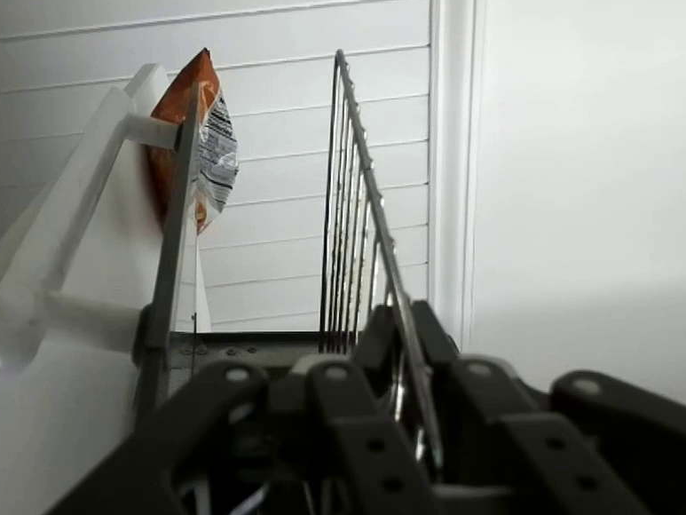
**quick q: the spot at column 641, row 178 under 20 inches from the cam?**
no

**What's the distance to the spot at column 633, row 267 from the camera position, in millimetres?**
I'd say 1338 millimetres.

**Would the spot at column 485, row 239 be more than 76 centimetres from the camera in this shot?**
yes

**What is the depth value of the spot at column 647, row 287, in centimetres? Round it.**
The spot at column 647, row 287 sits about 136 centimetres away.

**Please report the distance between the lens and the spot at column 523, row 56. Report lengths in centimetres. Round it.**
The camera is 114 centimetres from the spot at column 523, row 56.

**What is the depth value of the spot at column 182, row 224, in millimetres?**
It's about 215 millimetres away.

